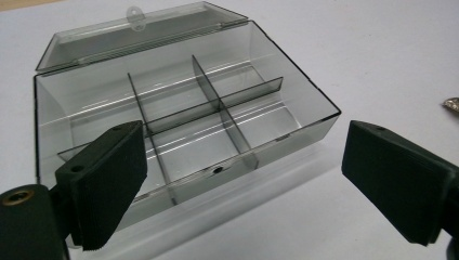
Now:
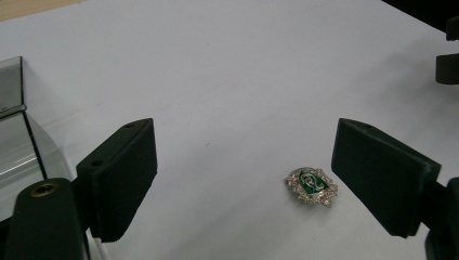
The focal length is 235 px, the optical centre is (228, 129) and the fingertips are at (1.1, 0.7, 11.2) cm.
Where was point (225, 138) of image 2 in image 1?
[381, 70]
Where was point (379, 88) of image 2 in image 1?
out of view
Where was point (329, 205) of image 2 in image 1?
out of view
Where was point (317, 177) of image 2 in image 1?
out of view
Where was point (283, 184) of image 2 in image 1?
[440, 107]
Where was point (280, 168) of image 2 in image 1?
[436, 96]
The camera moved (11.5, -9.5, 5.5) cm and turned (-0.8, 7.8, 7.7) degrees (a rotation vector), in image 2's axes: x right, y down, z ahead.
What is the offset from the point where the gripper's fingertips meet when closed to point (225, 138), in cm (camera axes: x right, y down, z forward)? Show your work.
In image 1: (381, 70)
Lens distortion: small
Corrected for the turn = (381, 70) rotated by (0.8, -7.8, -7.7) degrees = (331, 54)
Disparity in x = 331 − 225 = 106 px
Pixels from centre = 331 − 228 = 103 px
Depth = (focal length × move right − pixels from centre × move ahead) ÷ disparity = (235 × 11.5 − 103 × 5.5) ÷ 106 = (2702.5 − 566.5) ÷ 106 = 2136 ÷ 106 = 20.2 cm
Right of the camera = (x − centre x) × depth ÷ focal length = (225 − 228) × 20.2 ÷ 235 = -0.3 cm
Down from the camera = (y − centre y) × depth ÷ focal length = (138 − 129) × 20.2 ÷ 235 = 0.8 cm
From the fingertips = (right, down, depth) − fingertips = (-0.3, 0.8, 20.2) − (1.1, 0.7, 11.2) = (-1.4, 0.1, 9.0) cm
Is that point where the fingertips would close? no
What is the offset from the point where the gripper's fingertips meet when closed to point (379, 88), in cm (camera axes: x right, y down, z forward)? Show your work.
In image 1: out of view, so can't triangulate
Depth by eye ≈ 25.8 cm
Right of the camera ≈ 16.8 cm
Down from the camera ≈ -4.6 cm
From the fingertips = (right, down, depth) − fingertips = (16.8, -4.6, 25.8) − (1.1, 0.7, 11.2) = (15.7, -5.3, 14.6) cm
Is that point where the fingertips would close? no
